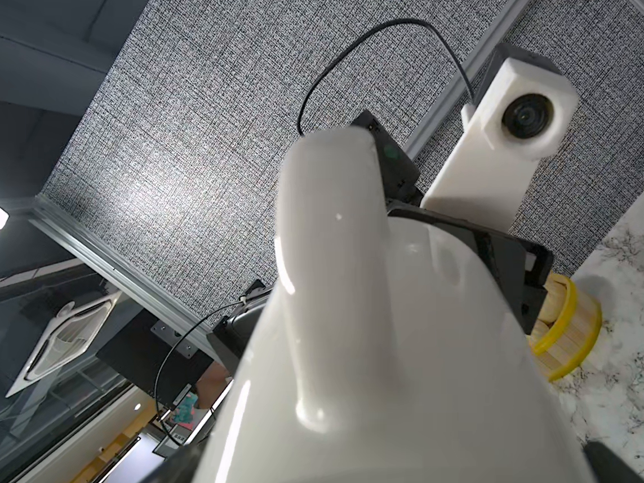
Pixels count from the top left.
between the surface at (258, 131) and the surface at (504, 273) which is further from camera
Answer:
the surface at (258, 131)
Is the surface at (607, 279) or is the surface at (165, 194) the farther one from the camera?
Answer:
the surface at (165, 194)
is the camera less than 100 centimetres away from the surface at (569, 69)
True or false?
Answer:
true
Using depth, how far is the surface at (73, 195) from the surface at (504, 273) (centimeters)?
Answer:
94.7 centimetres
how far is the surface at (569, 69) from the surface at (607, 279) in real life
(in centimeters)
Answer:
38.7 centimetres
So how far away from us is the surface at (229, 81) in this picture (centimeters)?
Answer:
80.0 centimetres
Where along the depth axis is the surface at (73, 195), counting from the camera (centimeters)?
Answer:
89.9 centimetres
